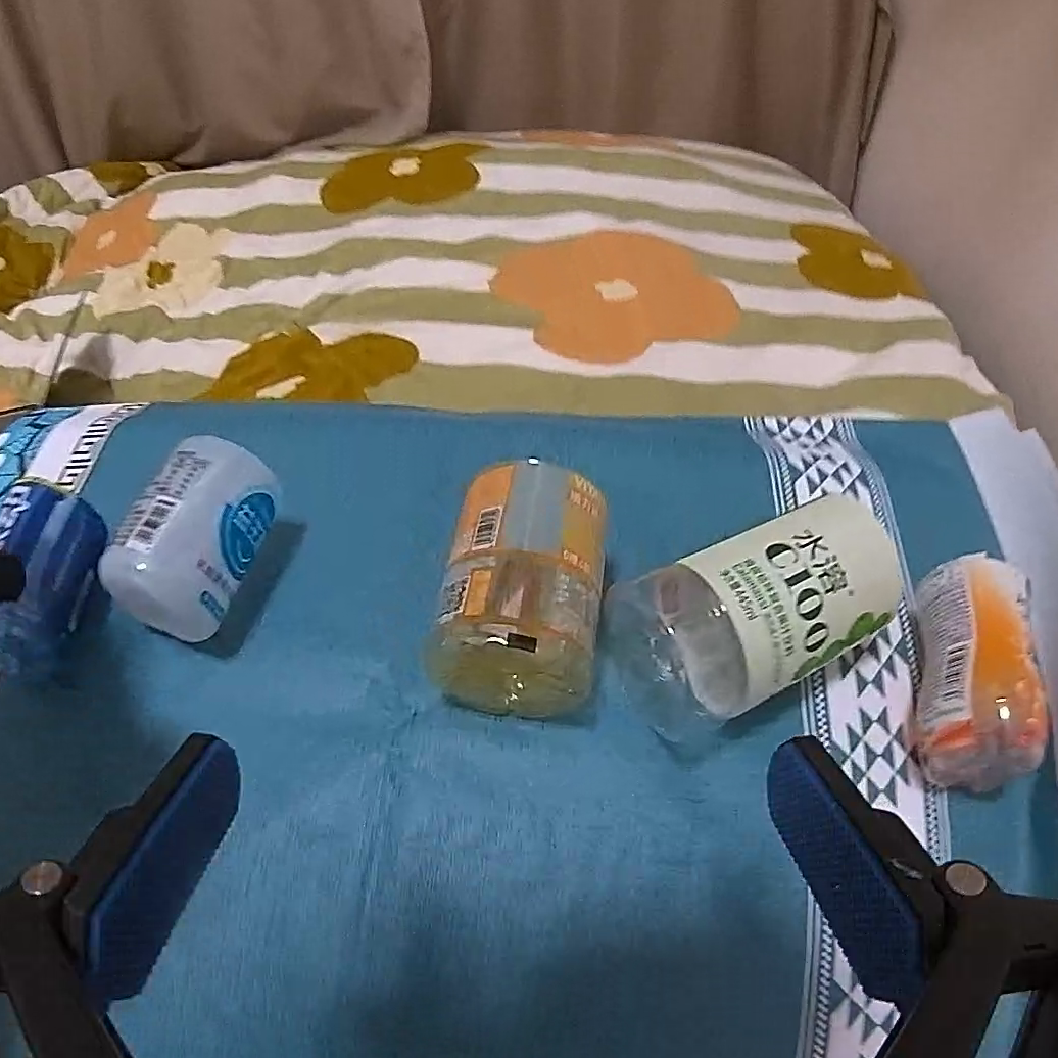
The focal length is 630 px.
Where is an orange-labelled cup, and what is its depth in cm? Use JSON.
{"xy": [524, 584], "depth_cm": 20.5}
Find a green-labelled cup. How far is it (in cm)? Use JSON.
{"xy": [764, 625], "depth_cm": 19.2}
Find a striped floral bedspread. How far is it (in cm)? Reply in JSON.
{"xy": [478, 278], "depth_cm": 71.0}
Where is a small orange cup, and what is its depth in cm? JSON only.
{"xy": [983, 676], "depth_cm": 18.2}
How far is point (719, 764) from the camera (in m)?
0.225
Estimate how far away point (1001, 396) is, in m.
0.532
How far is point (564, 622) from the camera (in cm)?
20.3
